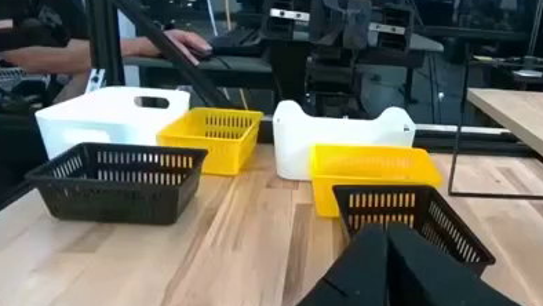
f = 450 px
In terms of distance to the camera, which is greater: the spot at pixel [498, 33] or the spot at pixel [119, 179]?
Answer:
The farther one is the spot at pixel [498, 33].
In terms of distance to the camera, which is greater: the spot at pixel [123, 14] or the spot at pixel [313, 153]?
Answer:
The farther one is the spot at pixel [123, 14].
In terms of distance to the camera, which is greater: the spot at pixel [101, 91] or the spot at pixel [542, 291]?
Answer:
The farther one is the spot at pixel [101, 91].
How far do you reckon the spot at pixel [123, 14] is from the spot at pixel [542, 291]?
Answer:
~74.7 centimetres
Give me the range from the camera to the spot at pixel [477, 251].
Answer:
Maybe 35.9 centimetres.
